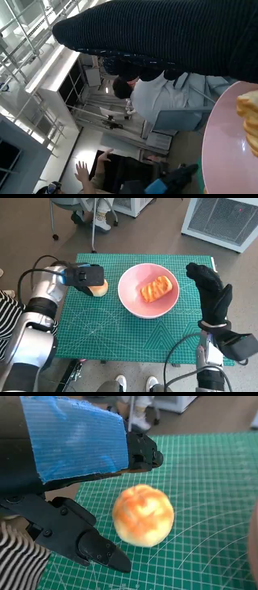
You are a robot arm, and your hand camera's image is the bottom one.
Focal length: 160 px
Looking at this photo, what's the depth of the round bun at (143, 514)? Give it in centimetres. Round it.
17
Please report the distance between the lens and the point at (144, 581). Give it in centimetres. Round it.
18
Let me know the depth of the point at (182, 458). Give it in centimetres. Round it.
26
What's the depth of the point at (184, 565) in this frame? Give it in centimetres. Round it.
18
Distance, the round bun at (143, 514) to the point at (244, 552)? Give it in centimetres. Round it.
12
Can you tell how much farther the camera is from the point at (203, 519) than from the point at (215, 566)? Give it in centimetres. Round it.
3
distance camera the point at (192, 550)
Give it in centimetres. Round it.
19
